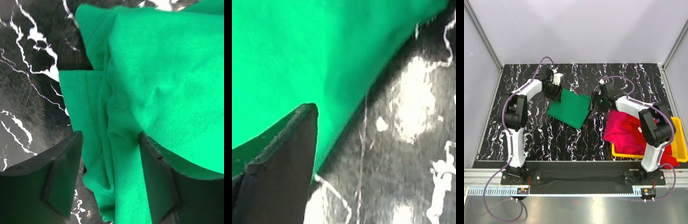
- camera to the point at (x=328, y=92) distance pls
I need it in inches.
= 6.8
- In three-dimensional space, how far apart are the point at (x=328, y=92) and the point at (x=249, y=211) (inches)?
= 3.6
- Can you tell how far the point at (x=232, y=66) is from the camera (inches)?
= 7.7
- Report the point-to-point distance between the point at (x=401, y=96) and the point at (x=432, y=150). I need it in inches.
= 1.1
- Tell which is farther away: the point at (x=450, y=214) or the point at (x=280, y=182).
= point at (x=450, y=214)
- Using depth, how far is the point at (x=280, y=182) from the point at (x=232, y=66) (inches)?
= 4.0
- Where along the depth axis is the point at (x=249, y=211), counting from the camera (inches)?
= 3.4
- Looking at this photo, what's the depth of the point at (x=401, y=96) (inches)?
= 7.4
